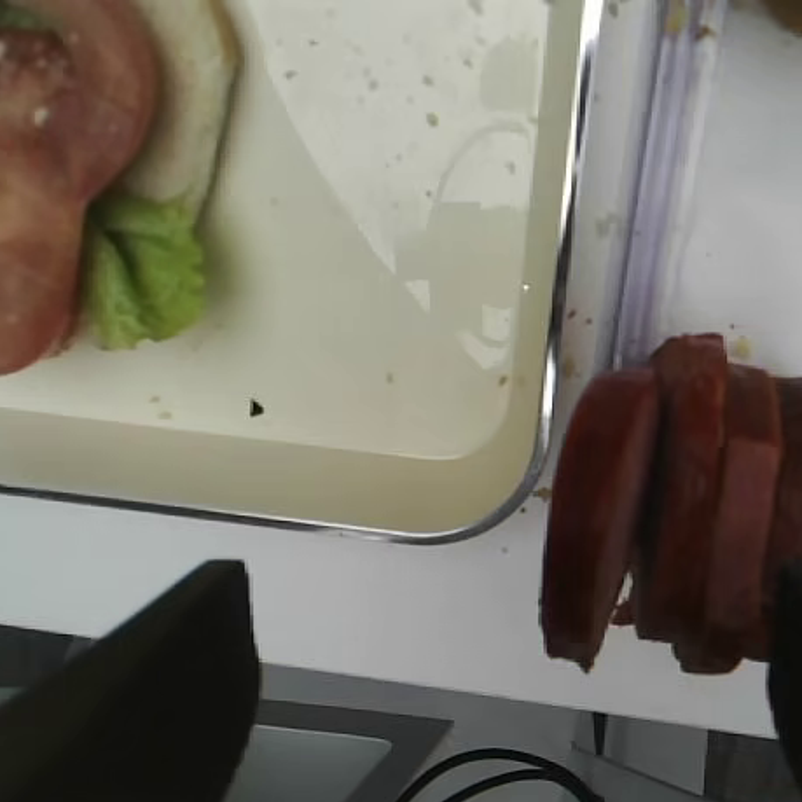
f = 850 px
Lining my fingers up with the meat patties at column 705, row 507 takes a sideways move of 33mm right.
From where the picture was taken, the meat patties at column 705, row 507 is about 148mm away.
